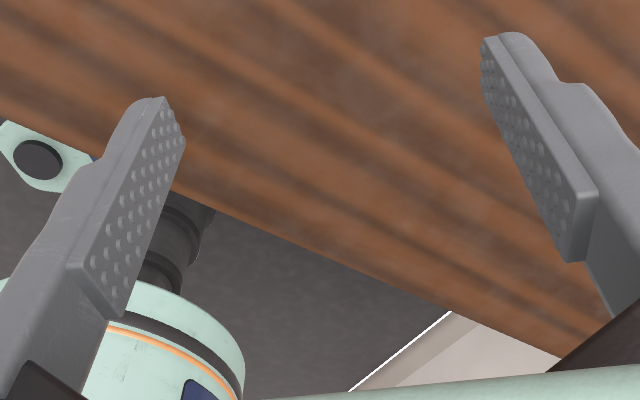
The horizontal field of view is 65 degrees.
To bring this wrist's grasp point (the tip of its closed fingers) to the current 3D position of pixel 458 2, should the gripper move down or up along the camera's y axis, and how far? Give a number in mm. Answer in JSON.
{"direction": "up", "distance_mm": 118}

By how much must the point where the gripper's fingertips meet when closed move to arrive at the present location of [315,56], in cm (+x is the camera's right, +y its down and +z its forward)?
(-0.4, -8.6, 26.8)

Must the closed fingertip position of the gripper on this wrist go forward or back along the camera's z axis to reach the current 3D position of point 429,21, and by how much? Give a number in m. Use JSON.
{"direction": "forward", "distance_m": 0.249}

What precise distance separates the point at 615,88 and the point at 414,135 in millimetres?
167

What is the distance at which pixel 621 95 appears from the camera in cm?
41.9

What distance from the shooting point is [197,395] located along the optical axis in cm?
49.6

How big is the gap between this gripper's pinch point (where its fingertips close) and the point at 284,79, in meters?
0.292

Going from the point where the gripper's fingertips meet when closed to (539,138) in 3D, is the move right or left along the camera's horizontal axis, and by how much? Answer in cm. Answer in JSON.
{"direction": "right", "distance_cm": 3.8}

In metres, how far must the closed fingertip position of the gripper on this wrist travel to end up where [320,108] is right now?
0.303

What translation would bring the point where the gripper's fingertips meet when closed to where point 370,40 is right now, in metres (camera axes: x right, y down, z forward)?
(0.039, -0.096, 0.259)

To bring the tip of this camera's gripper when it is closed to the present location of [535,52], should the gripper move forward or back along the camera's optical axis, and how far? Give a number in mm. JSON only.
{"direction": "back", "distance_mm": 22}

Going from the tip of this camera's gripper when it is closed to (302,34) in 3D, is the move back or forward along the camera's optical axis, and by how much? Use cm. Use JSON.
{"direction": "forward", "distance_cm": 25.7}

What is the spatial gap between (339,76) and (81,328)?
350mm

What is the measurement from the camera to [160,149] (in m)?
0.124

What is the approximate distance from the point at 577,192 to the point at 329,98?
359mm

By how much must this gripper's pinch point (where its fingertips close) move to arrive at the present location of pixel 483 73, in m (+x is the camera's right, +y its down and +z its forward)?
(0.040, -0.004, -0.007)

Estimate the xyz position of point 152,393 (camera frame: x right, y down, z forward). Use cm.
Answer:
(-15.3, 17.7, 46.0)

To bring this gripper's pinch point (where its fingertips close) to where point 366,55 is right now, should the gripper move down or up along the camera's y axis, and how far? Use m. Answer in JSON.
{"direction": "up", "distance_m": 0.087}

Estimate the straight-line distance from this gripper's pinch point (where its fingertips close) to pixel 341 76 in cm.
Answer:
28.9

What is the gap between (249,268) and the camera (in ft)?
5.542
